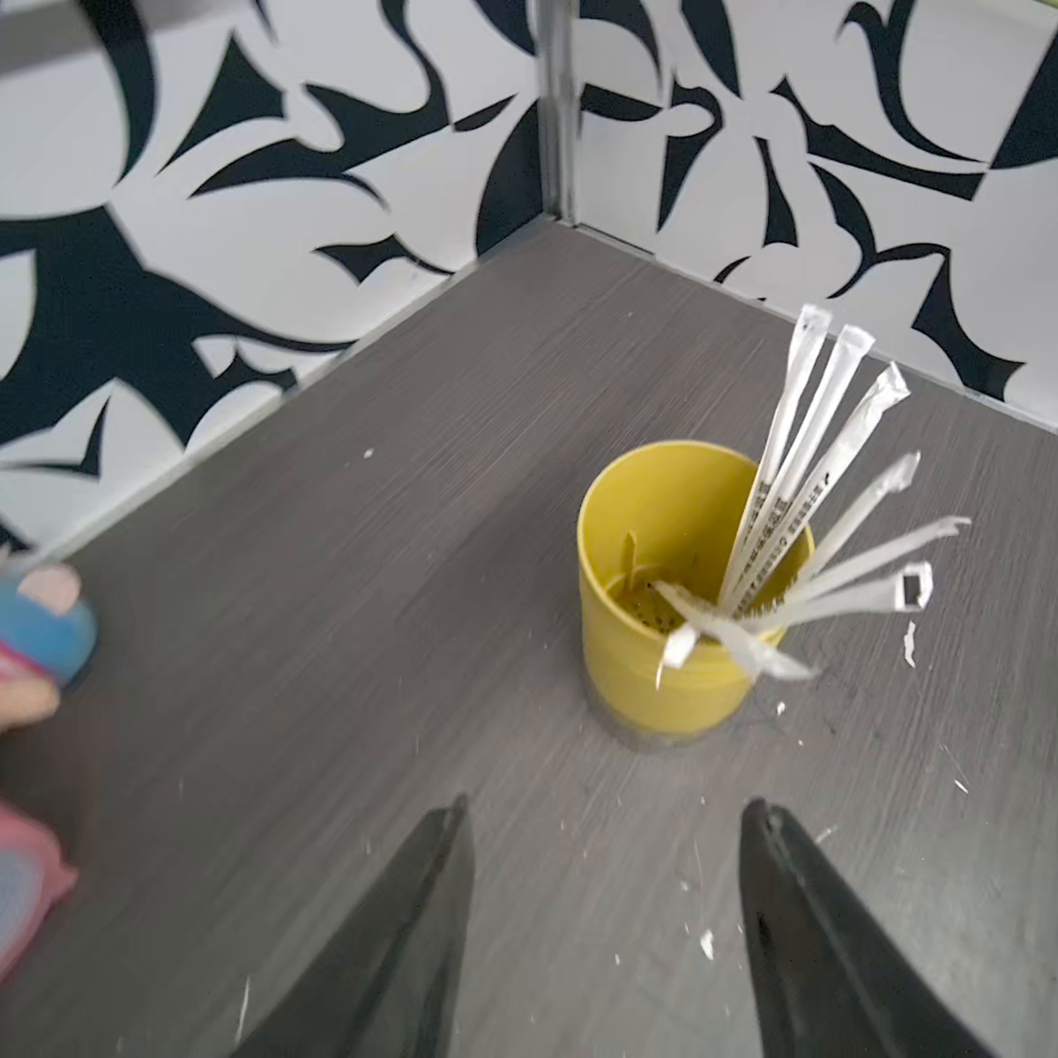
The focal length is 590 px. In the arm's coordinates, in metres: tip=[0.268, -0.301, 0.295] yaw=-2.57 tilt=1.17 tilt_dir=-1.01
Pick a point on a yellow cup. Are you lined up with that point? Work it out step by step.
Yellow cup: pixel (650, 682)
Going straight down, the gripper lands at: (589, 977)
Error right in the picture: about 0.030 m
Error up in the picture: about 0.103 m
Picture right, in the arm's axes = (cos(yaw), sin(yaw)) = (cos(-2.57), sin(-2.57)) = (-0.841, -0.541)
Picture up, in the arm's axes = (-sin(yaw), cos(yaw)) = (0.541, -0.841)
Move = error right * picture right + error up * picture up = 0.030 * (-0.841, -0.541) + 0.103 * (0.541, -0.841) = (0.030, -0.103) m
Goal = tip + move = (0.268, -0.301) + (0.030, -0.103) = (0.298, -0.404) m
Length of the move = sqrt(0.030^2 + (-0.103)^2) = 0.107 m
Lined up (within 0.02 m)? 0.107 >= 0.02, so no
